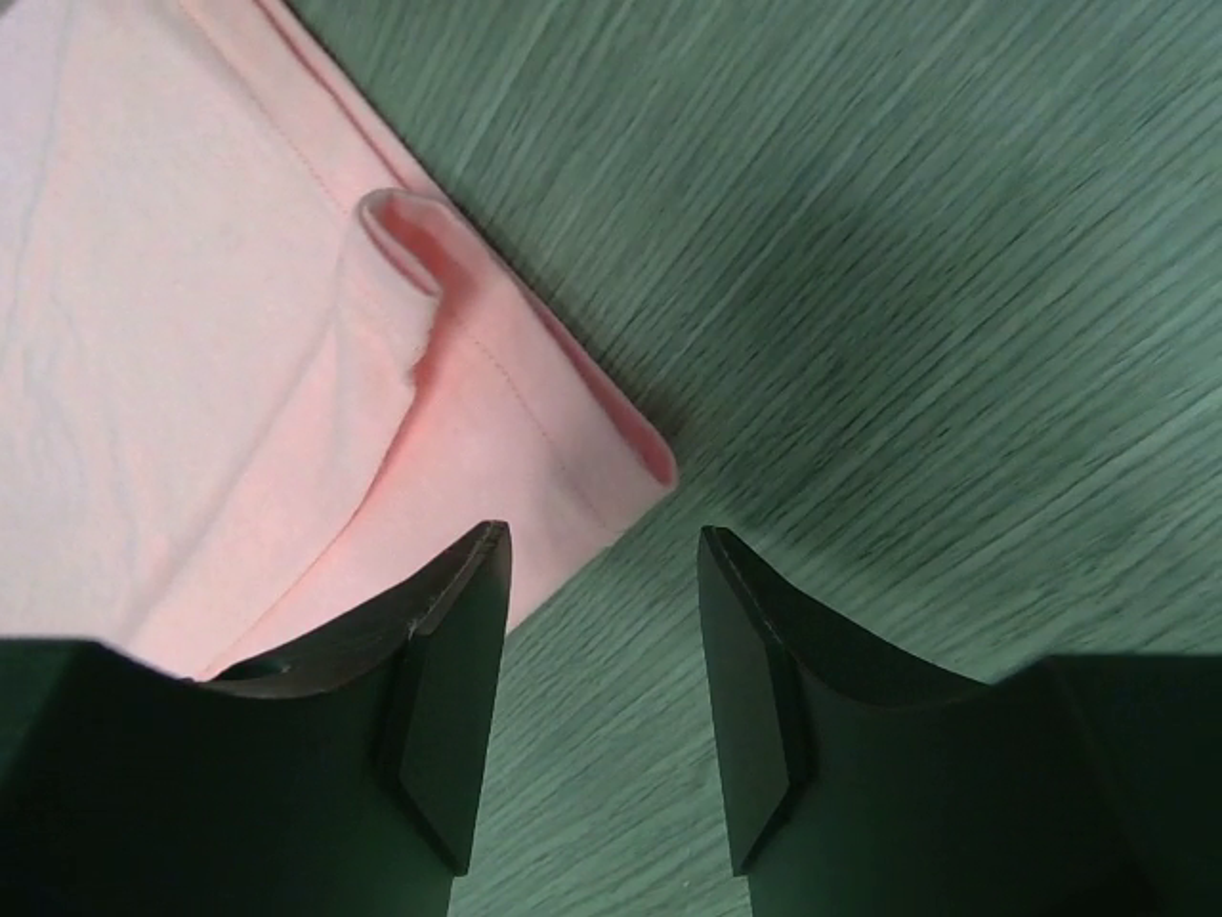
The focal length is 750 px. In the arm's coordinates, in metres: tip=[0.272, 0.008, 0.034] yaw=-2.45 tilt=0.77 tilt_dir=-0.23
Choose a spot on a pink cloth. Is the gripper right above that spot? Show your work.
Pink cloth: at (277, 377)
Spot straight below the gripper: (646, 517)
Gap right in the image ≈ -0.118 m
Gap up in the image ≈ 0.020 m
Image right, in the arm's axes = (cos(yaw), sin(yaw)) = (cos(-2.45), sin(-2.45)) = (-0.770, -0.638)
Image up, in the arm's axes = (-sin(yaw), cos(yaw)) = (0.638, -0.770)
Move = gap right * image right + gap up * image up = -0.118 * (-0.770, -0.638) + 0.020 * (0.638, -0.770) = (0.104, 0.060) m
Target = tip + move = (0.272, 0.008) + (0.104, 0.060) = (0.376, 0.068) m
Length of the move = sqrt(0.104^2 + 0.060^2) = 0.120 m
Lined up (within 0.02 m)? 0.120 >= 0.02, so no
